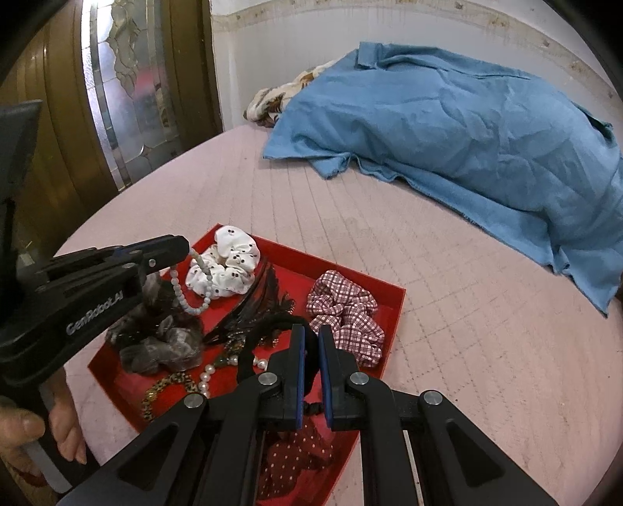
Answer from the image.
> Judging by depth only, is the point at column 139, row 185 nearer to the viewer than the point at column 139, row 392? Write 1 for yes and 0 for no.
0
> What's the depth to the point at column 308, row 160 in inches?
about 19.2 inches
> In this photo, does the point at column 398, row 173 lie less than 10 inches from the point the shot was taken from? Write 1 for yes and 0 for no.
0
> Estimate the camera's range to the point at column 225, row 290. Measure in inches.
about 8.8 inches
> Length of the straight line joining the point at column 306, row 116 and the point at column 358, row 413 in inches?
about 22.9 inches
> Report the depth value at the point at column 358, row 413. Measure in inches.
about 2.6 inches
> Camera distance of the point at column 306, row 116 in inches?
about 18.9 inches
